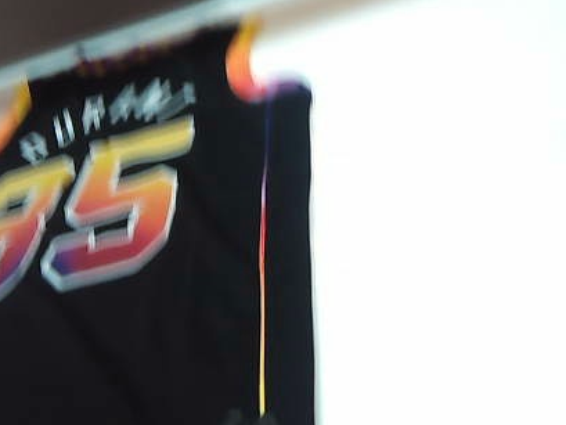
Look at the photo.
How much distance separates the camera from pixel x=505, y=256? Round it.
32 cm
What's the as-the-crow-flies distance from pixel x=505, y=256 to pixel x=523, y=116? Round it.
12 cm
What's the camera's distance to pixel x=551, y=403? Round it.
26 cm
Depth comparison between pixel x=107, y=161 and pixel x=523, y=116: which is farther?
pixel x=107, y=161
Depth to pixel x=424, y=35, please. Round it.
52 cm
Say which is nearer to the lens: pixel x=454, y=103 or pixel x=227, y=334.
pixel x=227, y=334
Say how far pixel x=424, y=35 is from pixel x=227, y=334. Round it.
31 cm
